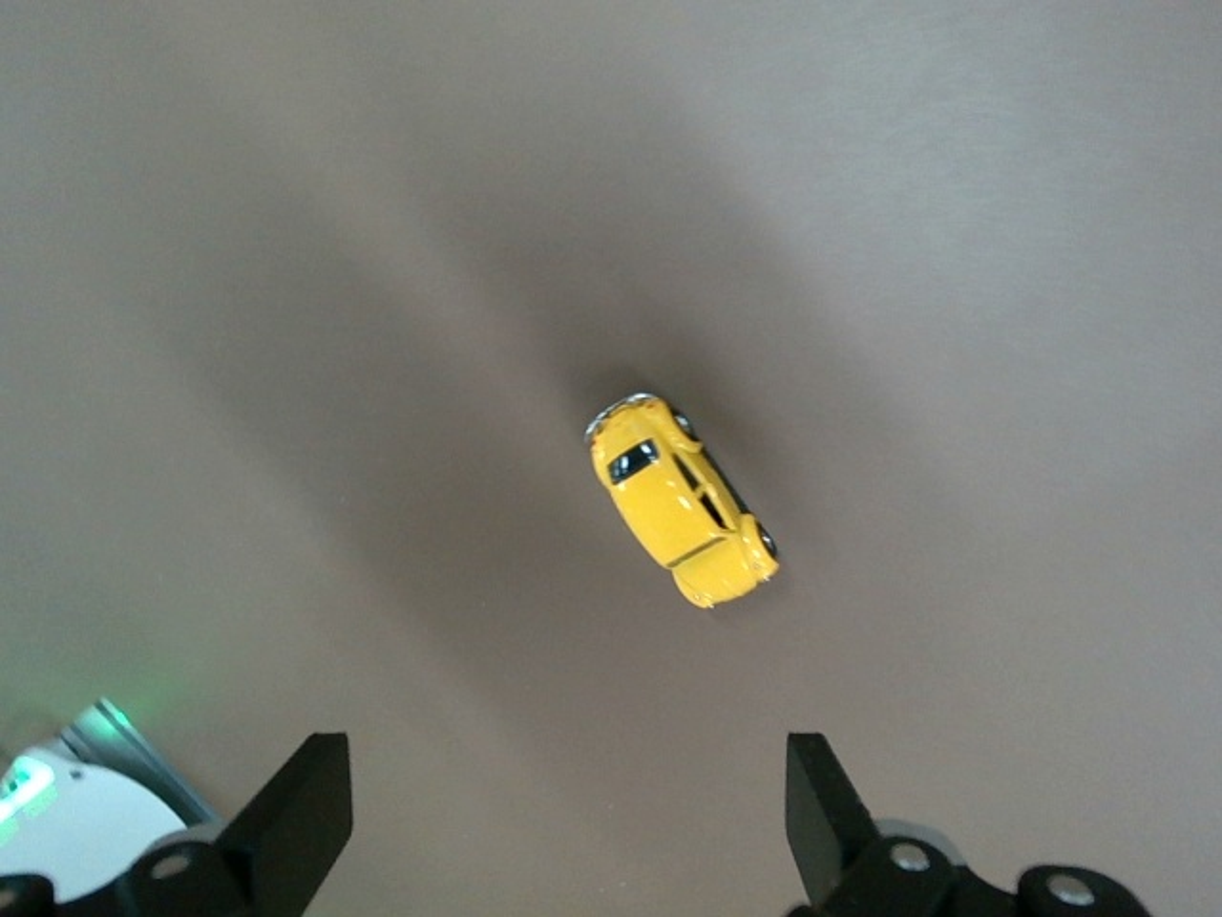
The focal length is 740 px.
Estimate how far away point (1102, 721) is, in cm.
34.9
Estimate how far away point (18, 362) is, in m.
0.413
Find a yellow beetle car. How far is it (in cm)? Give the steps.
Location: (676, 501)
Edge pixels: (611, 407), (742, 593)
Size in pixels = √((742 - 611)² + (593 - 407)²) = 228 px
Actual size ≈ 10.4 cm
Distance from the camera = focal length · actual size / size in pixels = 740 · 10.4 / 228 = 33.8 cm
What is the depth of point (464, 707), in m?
0.430
